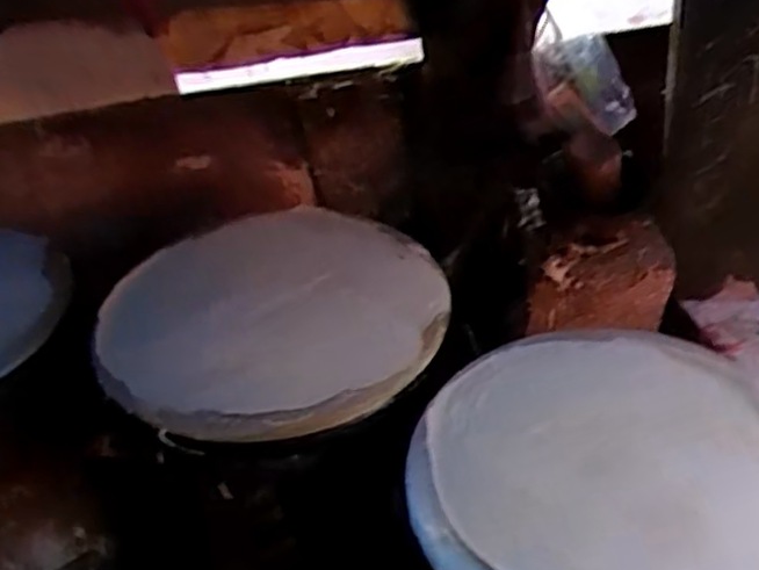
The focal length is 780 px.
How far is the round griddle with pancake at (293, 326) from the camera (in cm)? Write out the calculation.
Opposite edges: (94, 366), (451, 294)
Physical size ≈ 39.4 cm
Size in pixels = √((451 − 94)² + (366 − 294)²) = 364 px
Distance = focal length × physical size / size in pixels = 780 × 39.4 / 364 = 84.4 cm
